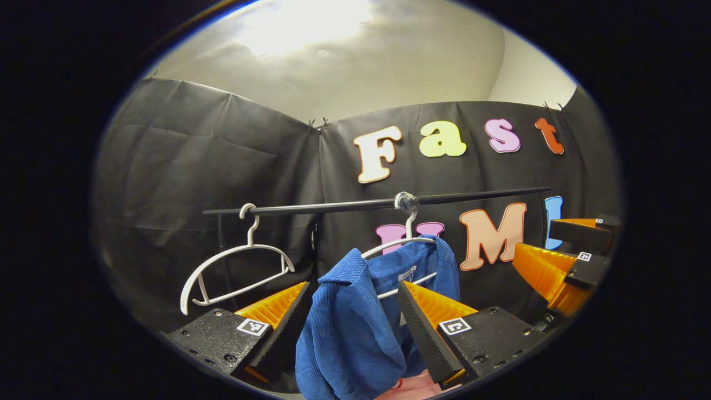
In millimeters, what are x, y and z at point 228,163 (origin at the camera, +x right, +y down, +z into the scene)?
(-461, -161, 515)

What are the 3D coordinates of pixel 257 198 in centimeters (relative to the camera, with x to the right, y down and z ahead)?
(-38.0, -1.7, 61.9)

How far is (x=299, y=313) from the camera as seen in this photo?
108mm

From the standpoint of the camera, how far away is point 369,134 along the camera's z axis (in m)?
0.851

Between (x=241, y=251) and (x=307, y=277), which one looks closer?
(x=241, y=251)

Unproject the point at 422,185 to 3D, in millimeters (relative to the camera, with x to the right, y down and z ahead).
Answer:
(279, -78, 694)

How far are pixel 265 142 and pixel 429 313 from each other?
0.831m

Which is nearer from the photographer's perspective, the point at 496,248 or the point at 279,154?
the point at 496,248

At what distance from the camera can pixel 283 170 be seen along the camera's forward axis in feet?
2.484

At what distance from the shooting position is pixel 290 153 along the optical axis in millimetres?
803

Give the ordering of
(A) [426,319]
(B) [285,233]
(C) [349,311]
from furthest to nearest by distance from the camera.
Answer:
1. (B) [285,233]
2. (C) [349,311]
3. (A) [426,319]

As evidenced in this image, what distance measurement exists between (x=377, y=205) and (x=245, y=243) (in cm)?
52.4

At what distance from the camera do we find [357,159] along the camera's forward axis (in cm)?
85.8

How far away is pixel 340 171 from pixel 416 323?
0.854 metres

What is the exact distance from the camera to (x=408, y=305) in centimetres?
11.1

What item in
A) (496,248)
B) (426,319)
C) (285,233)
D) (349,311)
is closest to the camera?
(426,319)

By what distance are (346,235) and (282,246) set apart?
11.62 inches

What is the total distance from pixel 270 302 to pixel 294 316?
21 millimetres

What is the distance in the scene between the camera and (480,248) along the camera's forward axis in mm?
538

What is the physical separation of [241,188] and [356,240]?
543 mm

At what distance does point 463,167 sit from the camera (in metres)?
0.626

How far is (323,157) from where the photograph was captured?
96.3cm

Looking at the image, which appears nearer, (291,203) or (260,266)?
(260,266)
